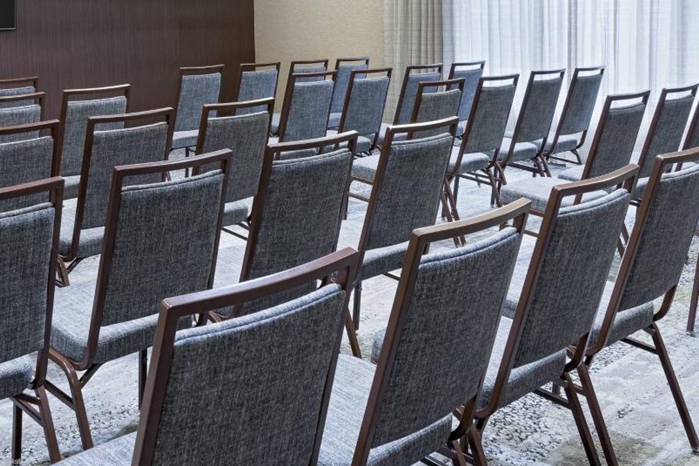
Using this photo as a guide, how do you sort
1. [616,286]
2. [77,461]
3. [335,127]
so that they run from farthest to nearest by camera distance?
[335,127] → [616,286] → [77,461]

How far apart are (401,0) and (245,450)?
809 centimetres

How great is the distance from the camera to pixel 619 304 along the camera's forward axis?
2.64 m

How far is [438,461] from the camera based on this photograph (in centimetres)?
298

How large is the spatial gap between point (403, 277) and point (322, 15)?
871 centimetres

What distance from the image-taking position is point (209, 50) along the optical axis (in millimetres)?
10337

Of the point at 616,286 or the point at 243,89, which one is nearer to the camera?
the point at 616,286

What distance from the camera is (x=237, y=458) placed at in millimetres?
1520

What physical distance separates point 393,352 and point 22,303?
990 millimetres

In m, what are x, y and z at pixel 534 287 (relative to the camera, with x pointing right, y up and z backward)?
(0.42, -0.12, -2.15)

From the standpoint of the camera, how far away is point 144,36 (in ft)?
31.6

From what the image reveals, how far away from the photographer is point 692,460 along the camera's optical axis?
2.93m

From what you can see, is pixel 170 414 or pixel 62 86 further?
pixel 62 86

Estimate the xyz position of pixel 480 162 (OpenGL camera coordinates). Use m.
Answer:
(0.76, 0.41, -5.44)

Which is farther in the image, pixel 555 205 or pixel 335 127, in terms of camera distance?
pixel 335 127

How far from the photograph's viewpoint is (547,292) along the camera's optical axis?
2196 mm

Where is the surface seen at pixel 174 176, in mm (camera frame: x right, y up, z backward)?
(-1215, 392, -6392)

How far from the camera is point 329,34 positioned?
1006 cm

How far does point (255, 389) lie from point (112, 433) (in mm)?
1688

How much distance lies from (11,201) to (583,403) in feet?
7.46

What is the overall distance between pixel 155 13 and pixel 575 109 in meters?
5.33

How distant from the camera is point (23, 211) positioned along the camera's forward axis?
2127mm

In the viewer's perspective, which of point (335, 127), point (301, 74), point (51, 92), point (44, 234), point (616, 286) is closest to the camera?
point (44, 234)
